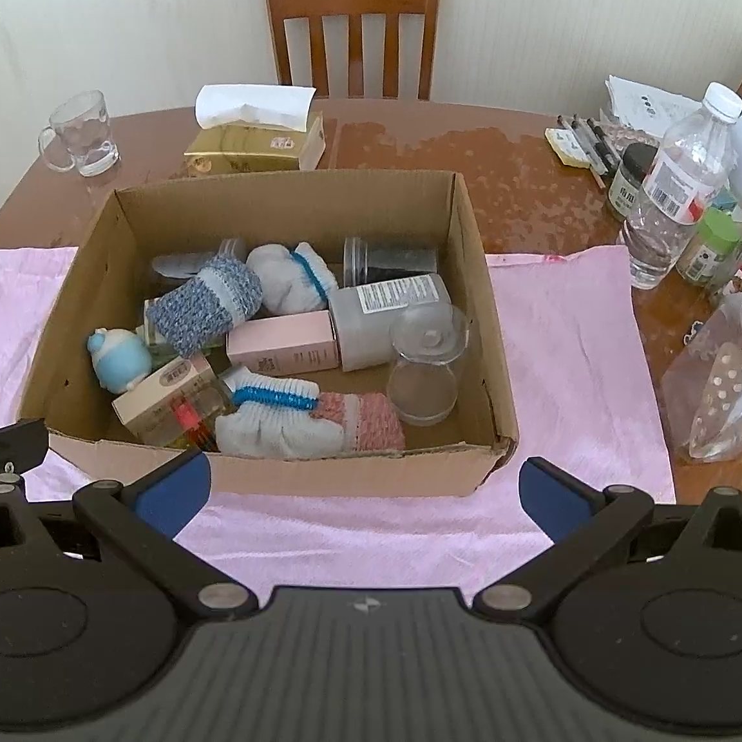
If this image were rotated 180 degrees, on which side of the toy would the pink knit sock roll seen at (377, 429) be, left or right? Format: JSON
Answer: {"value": "left"}
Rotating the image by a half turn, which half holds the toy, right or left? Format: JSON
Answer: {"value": "right"}
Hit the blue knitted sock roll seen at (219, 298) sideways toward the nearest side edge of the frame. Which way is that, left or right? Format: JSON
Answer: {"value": "left"}
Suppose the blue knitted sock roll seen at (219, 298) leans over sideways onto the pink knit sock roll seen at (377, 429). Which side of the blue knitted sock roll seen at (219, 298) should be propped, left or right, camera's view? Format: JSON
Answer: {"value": "right"}
